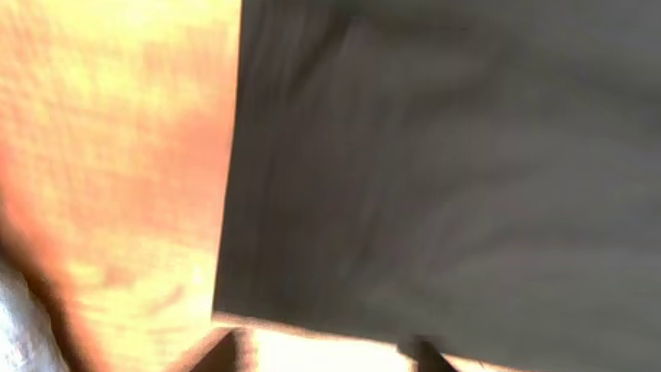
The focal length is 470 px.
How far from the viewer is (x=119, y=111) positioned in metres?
0.224

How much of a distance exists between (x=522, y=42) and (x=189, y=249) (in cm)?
18.5

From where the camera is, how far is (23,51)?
21.9 cm

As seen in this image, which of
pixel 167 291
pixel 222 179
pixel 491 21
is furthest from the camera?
pixel 167 291

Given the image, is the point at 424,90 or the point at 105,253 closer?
the point at 424,90

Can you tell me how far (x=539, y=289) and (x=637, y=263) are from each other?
0.151 ft

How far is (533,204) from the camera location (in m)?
0.219

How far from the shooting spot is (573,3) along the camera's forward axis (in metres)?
0.191

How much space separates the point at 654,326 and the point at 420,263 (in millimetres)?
121

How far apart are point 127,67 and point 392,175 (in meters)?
0.133

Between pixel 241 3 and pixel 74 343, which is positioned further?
pixel 74 343

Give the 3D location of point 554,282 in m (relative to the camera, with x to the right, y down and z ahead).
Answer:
(0.110, 0.047, 0.231)

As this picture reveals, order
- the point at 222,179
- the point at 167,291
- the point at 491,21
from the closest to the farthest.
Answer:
the point at 491,21, the point at 222,179, the point at 167,291

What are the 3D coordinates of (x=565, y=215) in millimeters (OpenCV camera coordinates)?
(110, 14, 219)

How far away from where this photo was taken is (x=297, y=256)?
24.0 centimetres

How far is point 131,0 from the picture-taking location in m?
0.207

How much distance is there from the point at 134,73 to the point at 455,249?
0.568 feet

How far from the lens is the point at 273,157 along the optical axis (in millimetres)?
224

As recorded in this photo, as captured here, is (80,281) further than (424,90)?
Yes

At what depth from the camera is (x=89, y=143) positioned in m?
0.231

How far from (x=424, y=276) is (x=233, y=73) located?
135 millimetres

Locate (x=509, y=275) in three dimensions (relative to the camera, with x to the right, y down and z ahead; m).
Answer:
(0.088, 0.044, 0.232)

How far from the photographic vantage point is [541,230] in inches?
8.78
